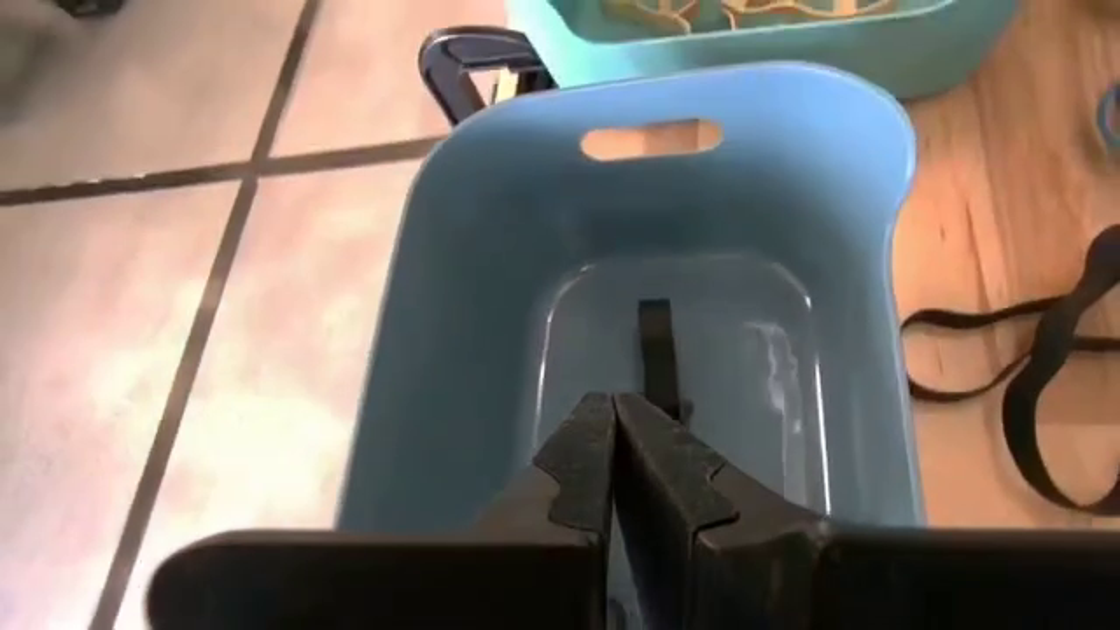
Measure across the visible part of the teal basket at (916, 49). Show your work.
Real size ≈ 23.0 cm
Opposite edges: (538, 49), (989, 49)
Size in pixels = 989 - 538 = 451 px
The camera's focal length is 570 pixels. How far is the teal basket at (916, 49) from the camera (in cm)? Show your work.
Depth = focal length · real size / size in pixels = 570 · 23.0 / 451 = 29.1 cm
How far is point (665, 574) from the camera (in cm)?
7.1
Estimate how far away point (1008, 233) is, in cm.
27.1
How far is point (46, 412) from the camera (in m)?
1.690
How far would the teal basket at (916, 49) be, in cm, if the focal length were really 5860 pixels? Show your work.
Depth = focal length · real size / size in pixels = 5860 · 23.0 / 451 = 298.8 cm
